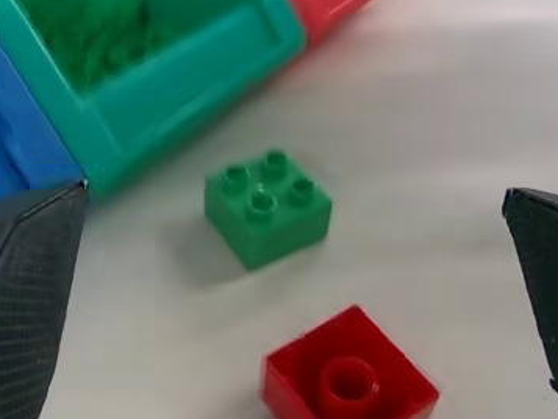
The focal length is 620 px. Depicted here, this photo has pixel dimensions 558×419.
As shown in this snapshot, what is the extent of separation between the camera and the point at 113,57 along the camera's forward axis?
260 mm

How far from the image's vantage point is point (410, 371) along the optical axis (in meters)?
0.16

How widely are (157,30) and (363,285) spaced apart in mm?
155

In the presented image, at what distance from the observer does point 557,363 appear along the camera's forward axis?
0.09 m

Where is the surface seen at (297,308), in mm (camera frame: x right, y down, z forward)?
(6, 31, 200)

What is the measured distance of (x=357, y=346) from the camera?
163 millimetres

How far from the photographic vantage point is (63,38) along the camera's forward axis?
27.0 cm

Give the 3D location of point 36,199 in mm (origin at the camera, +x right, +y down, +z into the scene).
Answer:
(-34, -1, 85)

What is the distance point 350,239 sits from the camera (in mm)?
221

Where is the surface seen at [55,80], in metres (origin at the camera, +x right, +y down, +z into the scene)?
(-0.067, -0.038, 0.179)

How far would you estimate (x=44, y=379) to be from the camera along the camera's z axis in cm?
8.1

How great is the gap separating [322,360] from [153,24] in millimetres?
190

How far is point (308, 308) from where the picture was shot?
200 millimetres

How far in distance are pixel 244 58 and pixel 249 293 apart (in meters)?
0.09

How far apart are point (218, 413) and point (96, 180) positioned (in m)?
0.08

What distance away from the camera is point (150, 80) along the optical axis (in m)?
0.20

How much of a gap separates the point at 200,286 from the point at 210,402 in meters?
0.04
